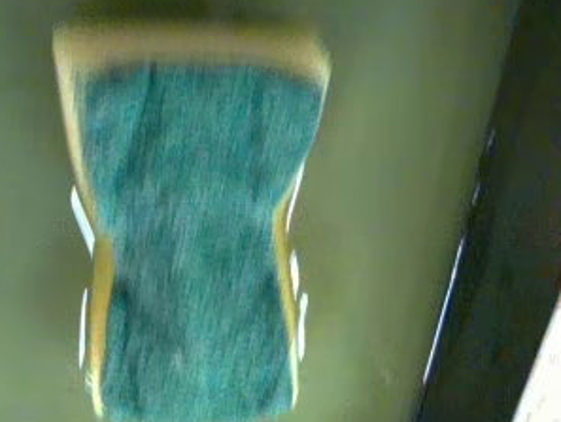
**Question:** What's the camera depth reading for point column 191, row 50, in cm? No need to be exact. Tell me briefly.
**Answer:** It's roughly 12 centimetres from the lens.

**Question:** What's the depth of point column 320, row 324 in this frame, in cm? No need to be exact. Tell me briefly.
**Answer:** Around 18 centimetres.

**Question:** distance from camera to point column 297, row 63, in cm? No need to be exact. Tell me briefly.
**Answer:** Maybe 13 centimetres.

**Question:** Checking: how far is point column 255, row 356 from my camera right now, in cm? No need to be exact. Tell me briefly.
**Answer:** Its depth is about 15 centimetres.

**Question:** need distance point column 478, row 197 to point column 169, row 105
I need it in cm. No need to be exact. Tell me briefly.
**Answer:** Roughly 9 centimetres in a straight line.

